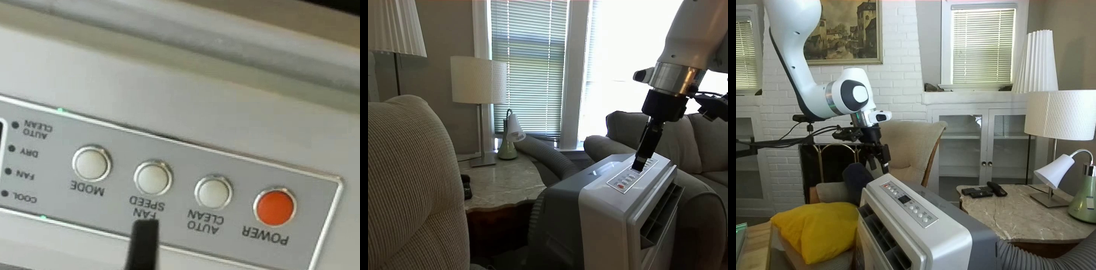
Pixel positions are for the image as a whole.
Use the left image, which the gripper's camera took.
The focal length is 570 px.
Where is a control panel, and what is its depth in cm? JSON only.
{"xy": [203, 153], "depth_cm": 23.0}
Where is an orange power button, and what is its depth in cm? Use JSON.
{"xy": [275, 208], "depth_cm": 23.7}
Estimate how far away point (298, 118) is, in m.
0.23
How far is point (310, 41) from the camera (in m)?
0.22
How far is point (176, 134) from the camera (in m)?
0.23
